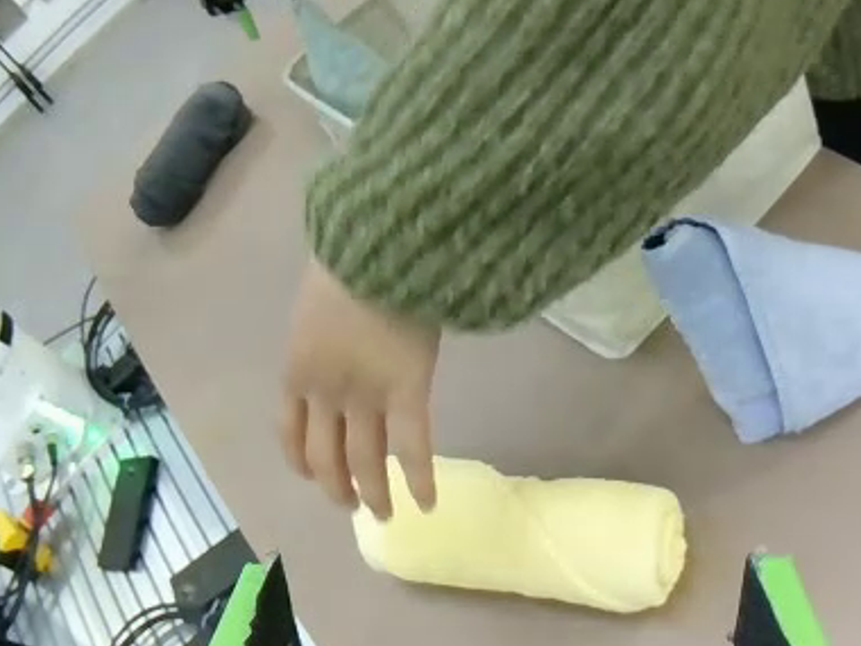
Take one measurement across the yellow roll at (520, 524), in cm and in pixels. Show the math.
True span ≈ 7.5 cm
Edge pixels: (511, 592), (527, 480)
Span in the image = √((527 − 511)² + (592 − 480)²) = 113 px
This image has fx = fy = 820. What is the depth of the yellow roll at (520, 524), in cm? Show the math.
Distance from the camera = focal length × true span / span in the image = 820 × 7.5 / 113 = 54.4 cm
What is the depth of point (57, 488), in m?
1.008
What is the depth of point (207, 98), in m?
0.966
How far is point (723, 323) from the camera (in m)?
0.479
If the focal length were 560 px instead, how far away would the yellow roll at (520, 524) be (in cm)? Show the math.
Distance from the camera = focal length × true span / span in the image = 560 × 7.5 / 113 = 37.2 cm
